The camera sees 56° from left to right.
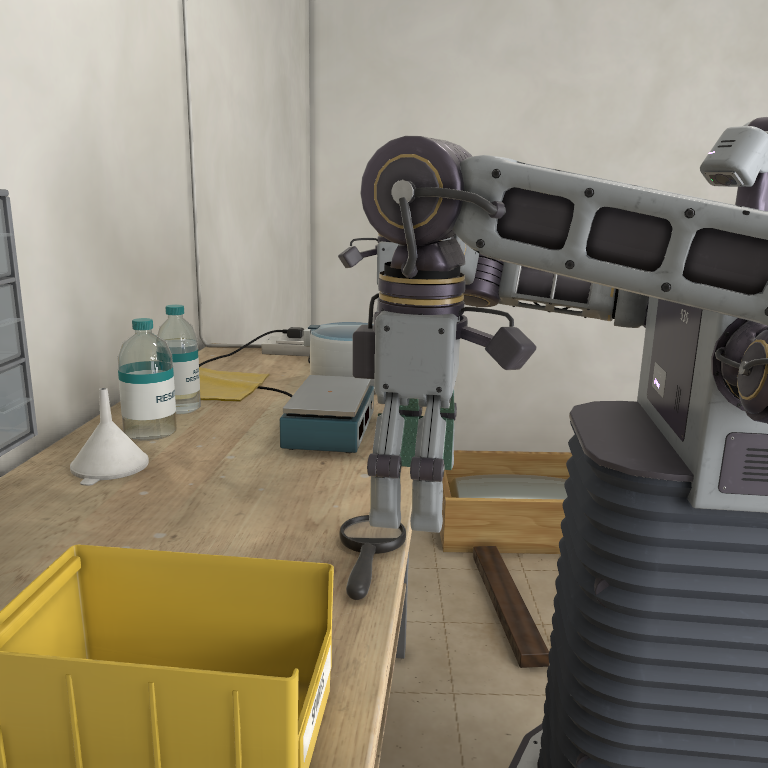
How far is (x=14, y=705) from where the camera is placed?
503mm

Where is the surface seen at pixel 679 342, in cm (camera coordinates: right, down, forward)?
(41.2, -5.8, 100.4)

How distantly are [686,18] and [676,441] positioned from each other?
2478 millimetres

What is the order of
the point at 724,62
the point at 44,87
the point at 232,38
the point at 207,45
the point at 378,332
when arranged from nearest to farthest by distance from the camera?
the point at 378,332, the point at 44,87, the point at 207,45, the point at 232,38, the point at 724,62

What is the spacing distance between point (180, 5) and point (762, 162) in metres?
1.358

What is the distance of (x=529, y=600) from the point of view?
2.362 meters

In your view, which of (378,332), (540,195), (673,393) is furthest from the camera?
(673,393)

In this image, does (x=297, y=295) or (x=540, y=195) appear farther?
(x=297, y=295)

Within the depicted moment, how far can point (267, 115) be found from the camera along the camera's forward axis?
243.3cm

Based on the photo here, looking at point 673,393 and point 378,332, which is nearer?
point 378,332

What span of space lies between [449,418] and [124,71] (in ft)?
3.861

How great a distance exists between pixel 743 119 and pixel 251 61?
1.963 meters

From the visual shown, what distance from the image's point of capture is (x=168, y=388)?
1.230 meters

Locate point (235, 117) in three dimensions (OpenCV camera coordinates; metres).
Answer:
(-0.433, -0.778, 2.104)

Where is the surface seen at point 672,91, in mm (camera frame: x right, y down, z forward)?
(1155, -1171, 2886)

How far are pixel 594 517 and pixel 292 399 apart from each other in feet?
1.725

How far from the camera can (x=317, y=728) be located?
22.98 inches

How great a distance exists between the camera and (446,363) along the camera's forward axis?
50.2 cm

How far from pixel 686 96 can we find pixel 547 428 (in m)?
1.496

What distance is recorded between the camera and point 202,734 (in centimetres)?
49.2

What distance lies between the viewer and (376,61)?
2.979 meters

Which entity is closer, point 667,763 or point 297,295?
point 667,763

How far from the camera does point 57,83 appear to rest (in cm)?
119.4
